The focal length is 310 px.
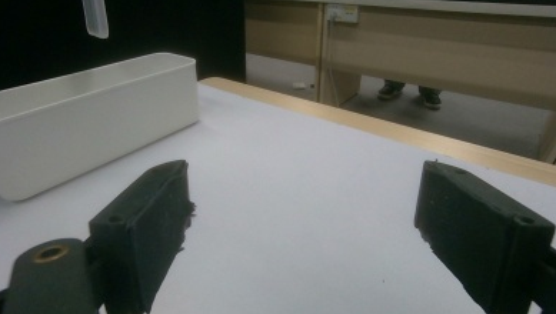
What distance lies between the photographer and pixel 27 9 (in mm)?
806

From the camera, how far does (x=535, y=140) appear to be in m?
1.79

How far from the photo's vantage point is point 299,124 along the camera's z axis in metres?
0.47

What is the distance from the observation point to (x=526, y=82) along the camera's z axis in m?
1.39

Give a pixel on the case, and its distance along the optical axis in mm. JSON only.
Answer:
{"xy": [93, 10], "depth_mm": 342}

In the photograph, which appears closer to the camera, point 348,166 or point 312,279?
point 312,279

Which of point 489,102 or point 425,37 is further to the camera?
point 489,102

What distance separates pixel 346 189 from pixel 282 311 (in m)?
0.16

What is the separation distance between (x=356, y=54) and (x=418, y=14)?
0.37 metres

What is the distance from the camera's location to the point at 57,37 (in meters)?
0.88

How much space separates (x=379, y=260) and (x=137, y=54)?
3.697 ft

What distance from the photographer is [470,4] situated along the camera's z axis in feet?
4.40

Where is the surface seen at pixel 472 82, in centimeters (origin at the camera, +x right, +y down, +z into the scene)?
(95.5, -36.9, 152.5)

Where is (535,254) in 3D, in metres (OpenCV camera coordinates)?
(0.054, 0.020, 0.065)

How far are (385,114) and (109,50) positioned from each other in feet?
5.46

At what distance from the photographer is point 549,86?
4.399 ft

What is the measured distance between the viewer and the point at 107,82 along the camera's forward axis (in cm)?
43.8

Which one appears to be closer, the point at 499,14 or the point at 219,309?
the point at 219,309
